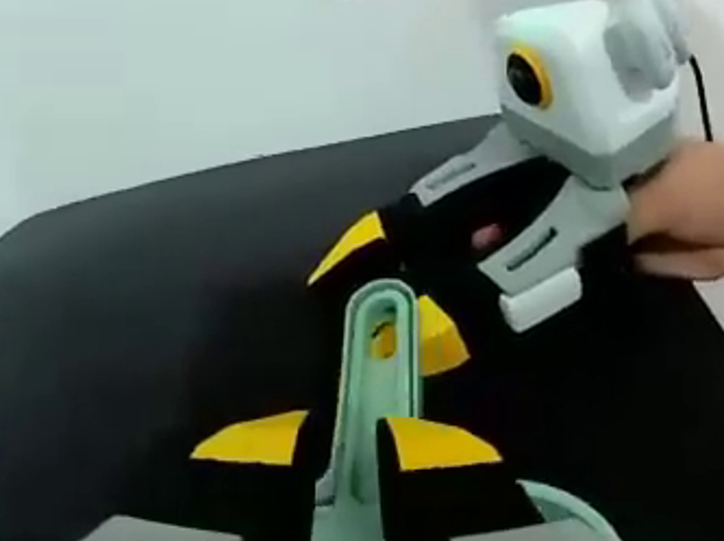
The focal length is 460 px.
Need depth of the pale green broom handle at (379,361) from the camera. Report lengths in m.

Roughly 0.16 m.

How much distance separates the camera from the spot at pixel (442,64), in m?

Roughly 0.42 m.

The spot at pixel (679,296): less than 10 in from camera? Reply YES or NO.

YES.

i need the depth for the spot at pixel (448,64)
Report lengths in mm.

Roughly 424 mm.

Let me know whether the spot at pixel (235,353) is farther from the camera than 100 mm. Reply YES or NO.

YES.

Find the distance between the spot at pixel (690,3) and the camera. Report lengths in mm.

Roughly 358 mm.

